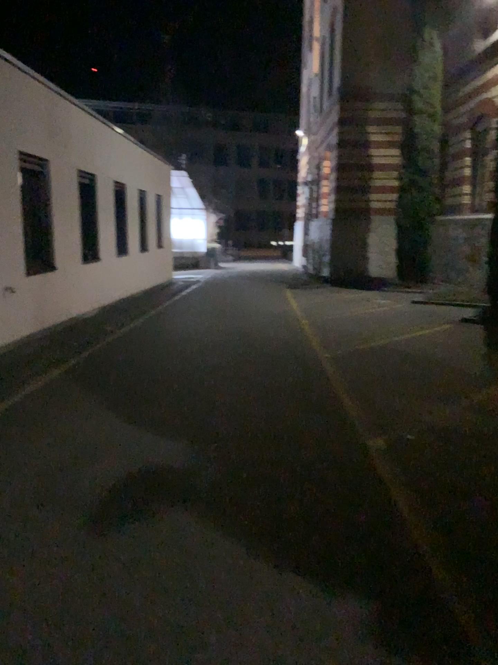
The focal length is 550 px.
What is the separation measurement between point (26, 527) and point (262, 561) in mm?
1338

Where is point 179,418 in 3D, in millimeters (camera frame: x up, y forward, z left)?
(-822, 4906, 610)

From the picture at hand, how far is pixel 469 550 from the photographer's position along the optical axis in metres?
2.75

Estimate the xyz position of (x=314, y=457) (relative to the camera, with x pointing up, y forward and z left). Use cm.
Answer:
(-95, 400, -48)

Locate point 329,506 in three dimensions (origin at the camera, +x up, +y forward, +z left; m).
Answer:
(-1.06, 3.24, -0.48)

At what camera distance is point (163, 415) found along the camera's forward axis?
498cm

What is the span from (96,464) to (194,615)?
184 cm

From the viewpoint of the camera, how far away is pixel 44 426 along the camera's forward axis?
4.80 metres

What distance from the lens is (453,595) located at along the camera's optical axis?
2.41 meters

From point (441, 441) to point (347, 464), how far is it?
92cm

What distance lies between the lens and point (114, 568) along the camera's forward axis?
103 inches

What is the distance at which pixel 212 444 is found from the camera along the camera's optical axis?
4289mm

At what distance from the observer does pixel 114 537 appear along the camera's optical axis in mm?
2893

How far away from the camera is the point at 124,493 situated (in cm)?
343

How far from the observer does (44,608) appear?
7.64 feet

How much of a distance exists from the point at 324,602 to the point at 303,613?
0.38 ft
